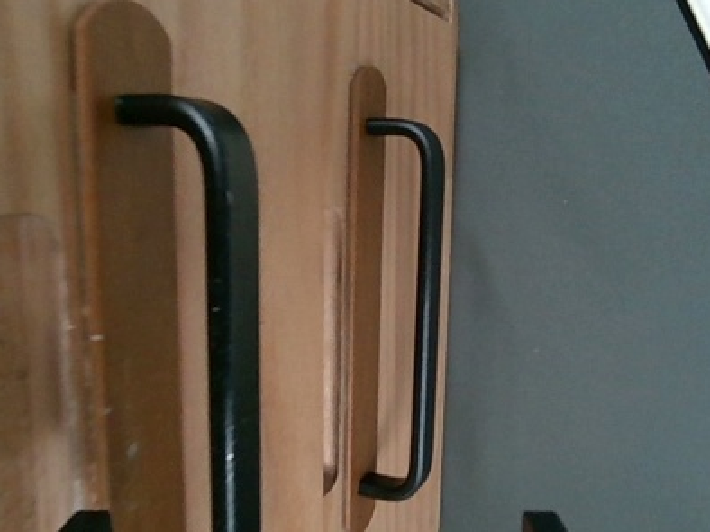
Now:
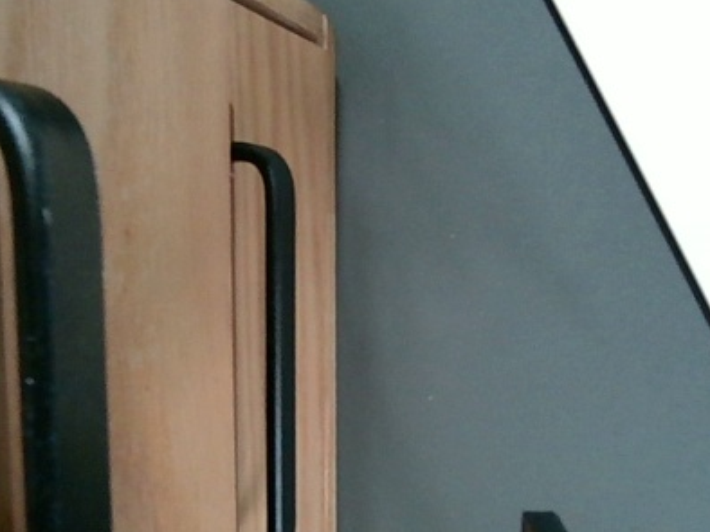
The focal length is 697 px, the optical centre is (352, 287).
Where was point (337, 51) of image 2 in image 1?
[460, 24]
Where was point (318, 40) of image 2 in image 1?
[445, 15]
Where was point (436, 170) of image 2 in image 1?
[552, 139]
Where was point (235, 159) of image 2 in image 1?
[392, 133]
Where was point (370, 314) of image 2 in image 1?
[482, 272]
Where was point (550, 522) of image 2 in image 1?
on the gripper
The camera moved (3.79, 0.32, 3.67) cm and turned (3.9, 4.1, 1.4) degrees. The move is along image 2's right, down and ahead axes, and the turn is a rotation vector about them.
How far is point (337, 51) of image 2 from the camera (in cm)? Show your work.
In image 1: (460, 24)
Lens distortion: small
Corrected for the turn = (460, 24) rotated by (-3.9, -4.1, -1.4) degrees = (402, 77)
Shift in x = 402 − 337 = 65 px
Pixels from centre = 402 − 352 = 50 px
Depth = (focal length × move right − pixels from centre × move ahead) ÷ shift = (697 × 3.79 − 50 × 3.67) ÷ 65 = (2641.63 − 183.5) ÷ 65 = 2458.13 ÷ 65 = 37.8 cm
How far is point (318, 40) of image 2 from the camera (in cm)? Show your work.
In image 1: (445, 15)
Lens distortion: small
Corrected for the turn = (445, 15) rotated by (-3.9, -4.1, -1.4) degrees = (387, 68)
Shift in x = 387 − 318 = 69 px
Pixels from centre = 387 − 352 = 35 px
Depth = (focal length × move right − pixels from centre × move ahead) ÷ shift = (697 × 3.79 − 35 × 3.67) ÷ 69 = (2641.63 − 128.45) ÷ 69 = 2513.18 ÷ 69 = 36.4 cm
